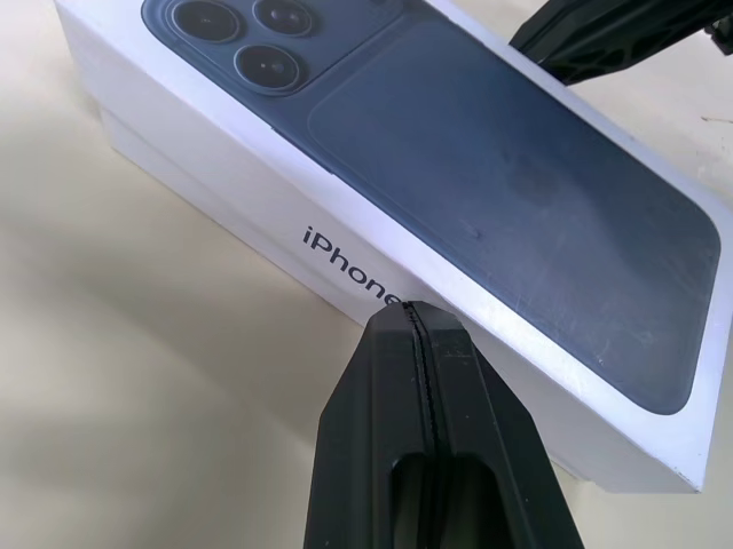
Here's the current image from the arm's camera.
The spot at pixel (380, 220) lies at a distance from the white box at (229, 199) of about 1.6 in.
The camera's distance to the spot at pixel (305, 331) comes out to 4.8 in.
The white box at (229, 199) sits 4.3 in from the camera.
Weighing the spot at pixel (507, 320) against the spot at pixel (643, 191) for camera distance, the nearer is the spot at pixel (507, 320).
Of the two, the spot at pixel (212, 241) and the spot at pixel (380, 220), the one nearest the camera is the spot at pixel (380, 220).
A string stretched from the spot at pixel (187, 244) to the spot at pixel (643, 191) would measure 4.9 in.
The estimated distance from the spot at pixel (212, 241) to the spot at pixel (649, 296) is 4.5 in.
